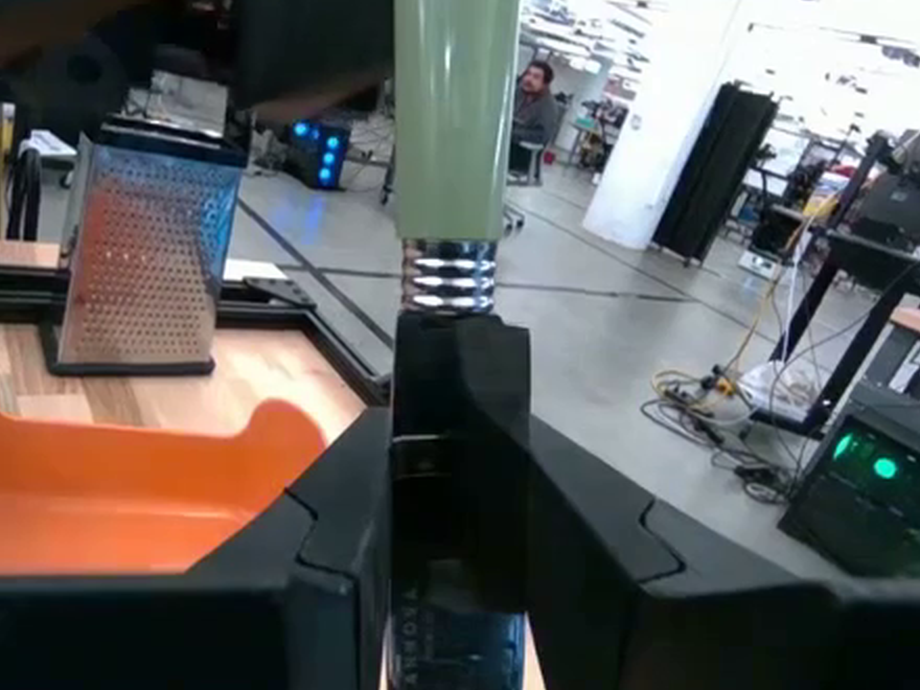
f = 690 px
Prompt: Width of the metal grater at column 145, row 247 please.
Response: Somewhere near 111 millimetres.

Prompt: How far off is the metal grater at column 145, row 247 from whoever took this picture?
Response: Somewhere near 499 millimetres.

Prompt: dist the pale green handle at column 461, row 88 to the metal grater at column 145, row 247?
Response: Roughly 459 millimetres.

Prompt: What's your best estimate of how long the metal grater at column 145, row 247 is?
Response: It's about 187 millimetres long.

